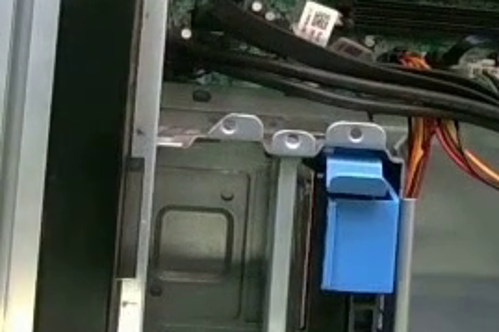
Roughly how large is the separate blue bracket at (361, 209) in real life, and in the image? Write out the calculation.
True span ≈ 3.9 cm
Edge pixels: (360, 291), (363, 156)
Span in pixels = sqrt((363 - 360)^2 + (291 - 156)^2) = 135 px
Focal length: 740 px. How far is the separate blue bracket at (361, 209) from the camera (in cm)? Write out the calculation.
Distance = focal length * true span / span in pixels = 740 * 3.9 / 135 = 21.4 cm
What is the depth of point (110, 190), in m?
0.188
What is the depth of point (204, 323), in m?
0.357
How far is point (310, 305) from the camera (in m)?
0.213
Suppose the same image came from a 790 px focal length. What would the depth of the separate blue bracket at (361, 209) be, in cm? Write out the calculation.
Distance = focal length * true span / span in pixels = 790 * 3.9 / 135 = 22.8 cm
